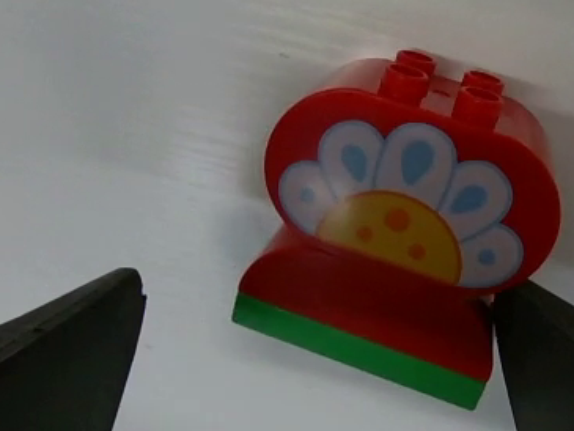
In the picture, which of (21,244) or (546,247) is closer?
(546,247)

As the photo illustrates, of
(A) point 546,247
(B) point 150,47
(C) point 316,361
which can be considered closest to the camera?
(A) point 546,247

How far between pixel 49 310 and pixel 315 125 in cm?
6.1

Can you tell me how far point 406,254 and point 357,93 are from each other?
3.5cm

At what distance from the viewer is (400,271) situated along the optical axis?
0.132m

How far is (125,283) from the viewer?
0.142m

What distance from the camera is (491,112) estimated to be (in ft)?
0.371

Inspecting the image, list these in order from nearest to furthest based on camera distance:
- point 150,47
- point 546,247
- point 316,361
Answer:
point 546,247 < point 150,47 < point 316,361

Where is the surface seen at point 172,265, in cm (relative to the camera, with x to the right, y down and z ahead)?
(-3.5, 1.5, 19.5)

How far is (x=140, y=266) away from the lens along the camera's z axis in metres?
0.200

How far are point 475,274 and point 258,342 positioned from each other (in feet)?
0.297

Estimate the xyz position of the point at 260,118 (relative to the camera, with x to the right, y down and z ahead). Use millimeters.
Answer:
(-7, -26, 165)

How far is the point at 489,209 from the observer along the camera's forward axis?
11.8 cm

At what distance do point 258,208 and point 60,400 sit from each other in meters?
0.080

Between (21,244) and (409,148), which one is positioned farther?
(21,244)

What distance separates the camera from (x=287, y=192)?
13.2 centimetres

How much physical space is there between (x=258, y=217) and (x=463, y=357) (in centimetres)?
7.2

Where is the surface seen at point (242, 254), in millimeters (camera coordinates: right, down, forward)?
(-13, 11, 185)

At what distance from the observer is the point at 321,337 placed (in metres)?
0.139

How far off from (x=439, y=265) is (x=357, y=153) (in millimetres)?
29

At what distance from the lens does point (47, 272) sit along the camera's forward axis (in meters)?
0.214

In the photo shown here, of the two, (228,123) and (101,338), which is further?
(228,123)

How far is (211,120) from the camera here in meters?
0.169
